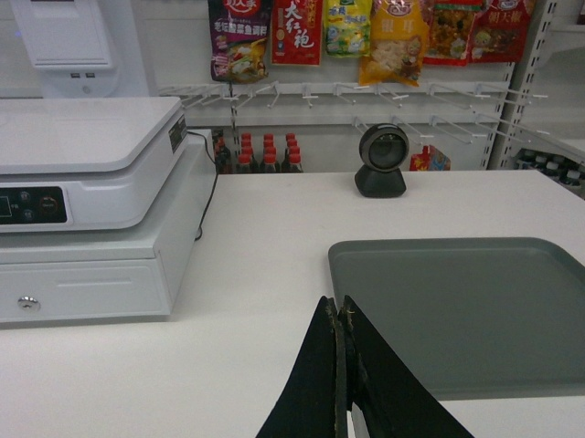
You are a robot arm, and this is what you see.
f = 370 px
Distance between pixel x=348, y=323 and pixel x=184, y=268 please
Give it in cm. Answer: As the crow flies, pixel x=348, y=323 to pixel x=184, y=268 is 42.9 centimeters.
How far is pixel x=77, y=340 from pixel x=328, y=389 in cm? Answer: The real-world distance between pixel x=77, y=340 and pixel x=328, y=389 is approximately 42.1 centimeters.
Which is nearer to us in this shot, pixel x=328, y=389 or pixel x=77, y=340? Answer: Comparing how far pixel x=328, y=389 and pixel x=77, y=340 are from the camera, the nearer is pixel x=328, y=389.
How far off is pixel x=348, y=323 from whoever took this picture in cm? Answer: Relative to the camera, pixel x=348, y=323 sits at a depth of 8.6 centimeters.
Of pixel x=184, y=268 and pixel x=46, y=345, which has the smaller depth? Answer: When pixel x=184, y=268 and pixel x=46, y=345 are compared by distance to the camera, the closer is pixel x=46, y=345.
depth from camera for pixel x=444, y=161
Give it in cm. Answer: Pixel x=444, y=161 is at a depth of 103.2 centimeters.
